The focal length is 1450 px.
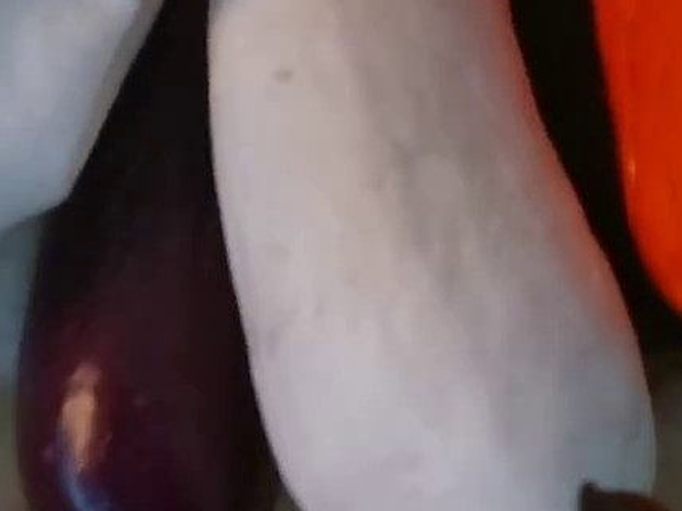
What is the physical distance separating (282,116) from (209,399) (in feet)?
0.152

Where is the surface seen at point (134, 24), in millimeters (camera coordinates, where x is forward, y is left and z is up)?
(197, 28, 32)

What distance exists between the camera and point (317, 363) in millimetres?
205

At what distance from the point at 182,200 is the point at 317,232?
31 millimetres

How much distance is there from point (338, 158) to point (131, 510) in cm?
6.4

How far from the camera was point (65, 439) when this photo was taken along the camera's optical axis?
225 millimetres

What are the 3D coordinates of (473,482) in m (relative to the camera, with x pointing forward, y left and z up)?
(0.192, -0.017, -0.029)

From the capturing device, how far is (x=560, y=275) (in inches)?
7.88

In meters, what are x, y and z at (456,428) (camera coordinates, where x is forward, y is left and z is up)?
(0.193, -0.015, -0.022)

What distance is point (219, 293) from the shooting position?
0.227 metres

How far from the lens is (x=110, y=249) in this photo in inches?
8.96

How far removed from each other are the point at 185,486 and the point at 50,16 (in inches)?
2.99

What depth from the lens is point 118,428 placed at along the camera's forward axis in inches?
8.81

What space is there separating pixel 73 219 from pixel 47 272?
10 mm

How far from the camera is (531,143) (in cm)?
21.1

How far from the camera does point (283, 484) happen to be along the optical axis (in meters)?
0.239

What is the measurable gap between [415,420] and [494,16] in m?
0.064

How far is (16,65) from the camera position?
19.6cm
